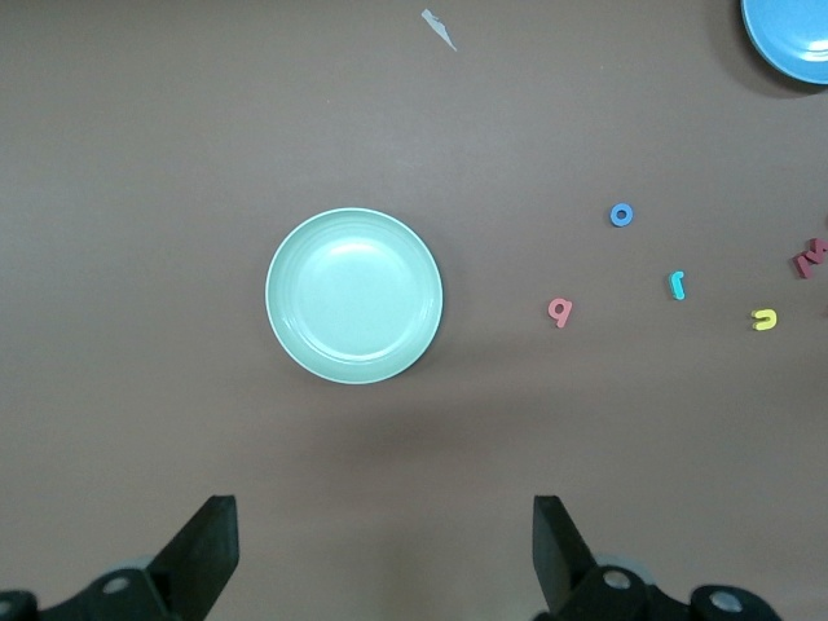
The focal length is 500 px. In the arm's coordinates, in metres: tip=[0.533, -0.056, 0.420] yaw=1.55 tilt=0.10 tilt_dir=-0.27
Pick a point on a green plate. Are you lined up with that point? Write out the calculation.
Green plate: pixel (352, 287)
Spot straight below the gripper: (417, 304)
Offset right in the picture ≈ -0.074 m
Offset up in the picture ≈ 0.020 m
Picture right, in the arm's axes = (cos(yaw), sin(yaw)) = (cos(1.55), sin(1.55)) = (0.021, 1.000)
Picture up, in the arm's axes = (-sin(yaw), cos(yaw)) = (-1.000, 0.021)
Move = offset right × picture right + offset up × picture up = -0.074 × (0.021, 1.000) + 0.020 × (-1.000, 0.021) = (-0.022, -0.074) m
Target = tip + move = (0.533, -0.056) + (-0.022, -0.074) = (0.511, -0.130) m
Distance to move = √((-0.022)² + (-0.074)²) = 0.077 m
Lined up (within 0.02 m)? 0.077 ≥ 0.02, so no
